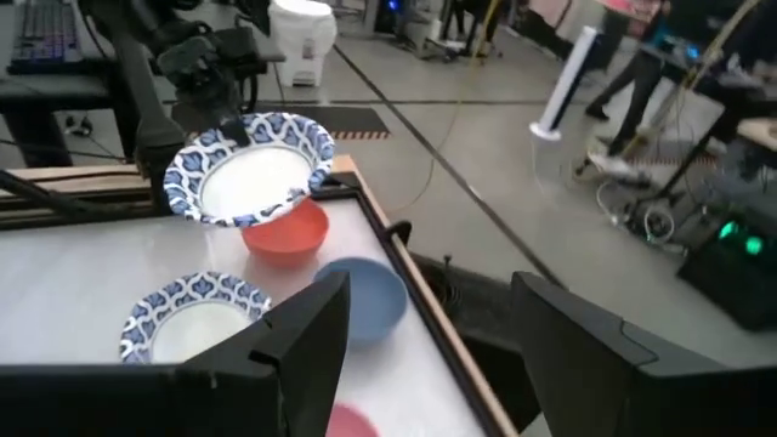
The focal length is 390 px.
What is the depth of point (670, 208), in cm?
286.7
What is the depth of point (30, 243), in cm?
64.7
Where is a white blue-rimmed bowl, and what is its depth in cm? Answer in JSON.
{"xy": [279, 129], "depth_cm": 48.0}
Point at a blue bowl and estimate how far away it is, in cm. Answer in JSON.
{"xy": [379, 291], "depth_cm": 66.2}
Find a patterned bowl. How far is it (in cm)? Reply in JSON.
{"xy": [236, 186], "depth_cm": 45.3}
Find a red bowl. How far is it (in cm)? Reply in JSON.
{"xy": [293, 249], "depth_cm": 72.1}
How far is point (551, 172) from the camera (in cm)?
328.7
